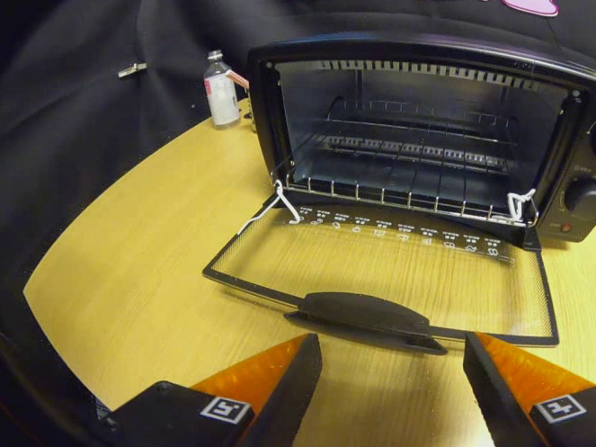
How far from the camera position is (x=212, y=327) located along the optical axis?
22.5 centimetres

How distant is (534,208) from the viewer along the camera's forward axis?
0.189 metres

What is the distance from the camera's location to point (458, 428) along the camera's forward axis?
12.1 centimetres

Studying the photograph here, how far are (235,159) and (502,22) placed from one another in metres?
0.725

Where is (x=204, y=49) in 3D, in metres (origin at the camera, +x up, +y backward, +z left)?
(0.582, -0.721, 0.340)

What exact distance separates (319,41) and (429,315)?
9.60 inches

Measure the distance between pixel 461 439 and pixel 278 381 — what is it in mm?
133

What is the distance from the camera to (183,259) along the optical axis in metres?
0.291

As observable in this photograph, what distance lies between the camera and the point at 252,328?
21.9 centimetres

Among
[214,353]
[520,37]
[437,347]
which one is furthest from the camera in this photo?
[520,37]

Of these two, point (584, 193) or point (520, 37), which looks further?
point (520, 37)

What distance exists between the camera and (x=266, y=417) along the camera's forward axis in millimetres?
76

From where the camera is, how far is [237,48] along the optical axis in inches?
27.59

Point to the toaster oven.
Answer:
[437,134]

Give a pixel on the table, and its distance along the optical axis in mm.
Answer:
[149, 246], 319 mm

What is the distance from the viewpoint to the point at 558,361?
127mm

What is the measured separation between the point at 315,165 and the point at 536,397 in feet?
1.009

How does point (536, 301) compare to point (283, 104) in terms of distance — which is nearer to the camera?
point (536, 301)

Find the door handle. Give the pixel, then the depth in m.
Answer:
(365,313), 0.186 m

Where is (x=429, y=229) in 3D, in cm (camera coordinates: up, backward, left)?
(-0.7, -25.9, -12.3)
